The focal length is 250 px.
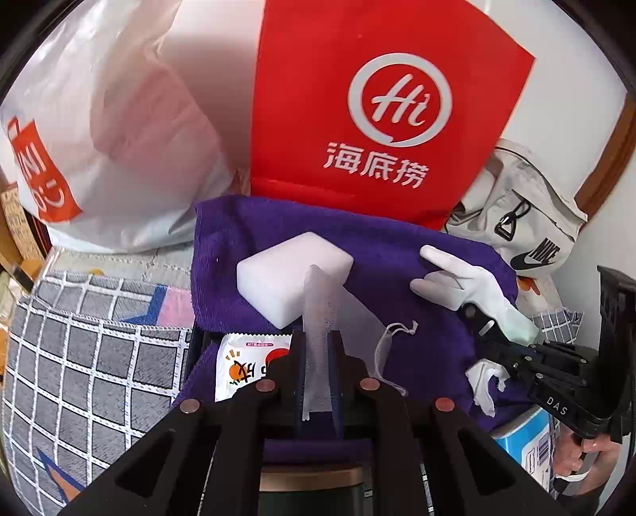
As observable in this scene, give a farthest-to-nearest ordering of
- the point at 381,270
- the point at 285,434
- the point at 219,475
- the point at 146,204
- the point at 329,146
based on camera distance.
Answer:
1. the point at 381,270
2. the point at 329,146
3. the point at 146,204
4. the point at 285,434
5. the point at 219,475

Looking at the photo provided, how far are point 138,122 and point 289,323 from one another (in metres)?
0.17

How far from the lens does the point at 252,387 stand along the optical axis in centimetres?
7.3

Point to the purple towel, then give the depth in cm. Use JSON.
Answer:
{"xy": [381, 253], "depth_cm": 24.6}

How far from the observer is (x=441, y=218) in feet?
0.83

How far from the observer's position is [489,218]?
9.93 inches

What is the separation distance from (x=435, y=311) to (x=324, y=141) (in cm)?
19.1

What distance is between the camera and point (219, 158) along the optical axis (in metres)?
0.20

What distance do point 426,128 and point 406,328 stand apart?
0.18m

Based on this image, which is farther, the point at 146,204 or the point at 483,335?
the point at 483,335

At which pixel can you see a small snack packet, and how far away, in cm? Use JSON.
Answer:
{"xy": [242, 364], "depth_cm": 14.7}

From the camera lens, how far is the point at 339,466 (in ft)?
0.33

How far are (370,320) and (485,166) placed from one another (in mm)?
248

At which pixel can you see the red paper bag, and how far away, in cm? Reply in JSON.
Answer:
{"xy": [381, 99], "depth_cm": 14.4}

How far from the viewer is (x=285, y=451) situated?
11.6 cm

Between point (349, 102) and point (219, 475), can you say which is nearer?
point (219, 475)

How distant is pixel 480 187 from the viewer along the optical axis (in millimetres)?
243

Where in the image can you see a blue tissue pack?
(528, 448)

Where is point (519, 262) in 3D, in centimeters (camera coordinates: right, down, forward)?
(31.1, -2.0, 27.3)

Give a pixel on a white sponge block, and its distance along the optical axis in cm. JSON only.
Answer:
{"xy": [290, 274], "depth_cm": 17.0}

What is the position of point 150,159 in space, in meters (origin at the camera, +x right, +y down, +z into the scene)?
(-0.111, -0.078, 0.124)

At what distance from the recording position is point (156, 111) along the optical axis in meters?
0.11
